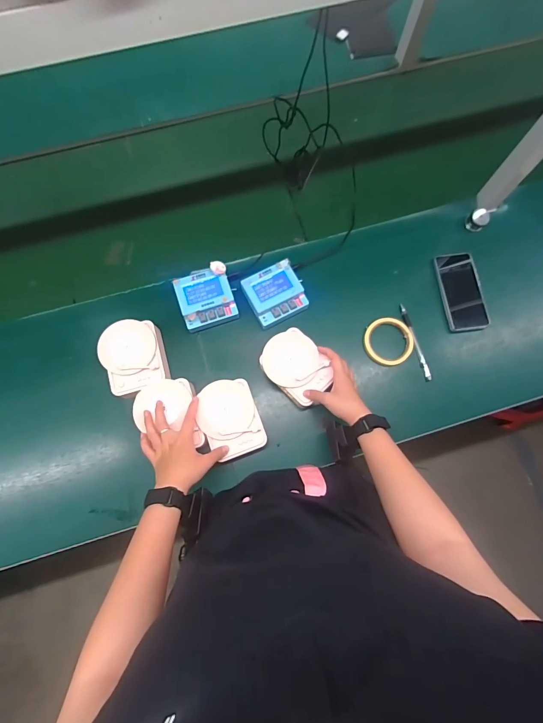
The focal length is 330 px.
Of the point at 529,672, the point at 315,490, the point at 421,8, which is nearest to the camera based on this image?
the point at 529,672

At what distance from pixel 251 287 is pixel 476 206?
0.523 meters

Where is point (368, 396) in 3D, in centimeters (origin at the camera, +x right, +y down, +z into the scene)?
(18.4, 6.7, 63.1)

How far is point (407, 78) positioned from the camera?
83.6cm

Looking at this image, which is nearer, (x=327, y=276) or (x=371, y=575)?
(x=371, y=575)

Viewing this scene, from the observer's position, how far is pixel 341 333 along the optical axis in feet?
2.146

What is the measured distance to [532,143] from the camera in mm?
585

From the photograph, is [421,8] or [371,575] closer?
[371,575]

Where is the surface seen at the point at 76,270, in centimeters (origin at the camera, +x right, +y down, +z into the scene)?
(-40.9, -19.2, 69.6)

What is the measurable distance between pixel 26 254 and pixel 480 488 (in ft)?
5.730

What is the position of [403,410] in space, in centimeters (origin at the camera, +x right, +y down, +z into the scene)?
(24.8, 9.2, 62.1)

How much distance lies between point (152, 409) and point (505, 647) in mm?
508

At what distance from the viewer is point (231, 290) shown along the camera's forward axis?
639 mm

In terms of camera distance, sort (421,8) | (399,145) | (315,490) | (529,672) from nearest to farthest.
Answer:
1. (529,672)
2. (315,490)
3. (399,145)
4. (421,8)

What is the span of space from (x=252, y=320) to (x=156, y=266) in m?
0.253

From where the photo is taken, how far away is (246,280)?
635mm

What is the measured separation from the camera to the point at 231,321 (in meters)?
0.652

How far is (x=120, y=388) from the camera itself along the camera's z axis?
1.931 ft

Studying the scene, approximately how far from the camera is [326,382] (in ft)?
1.947

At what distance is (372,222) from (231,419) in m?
0.521

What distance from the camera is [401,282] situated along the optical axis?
69.3cm

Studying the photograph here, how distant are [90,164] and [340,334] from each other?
2.288 feet

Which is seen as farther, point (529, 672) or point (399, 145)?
point (399, 145)
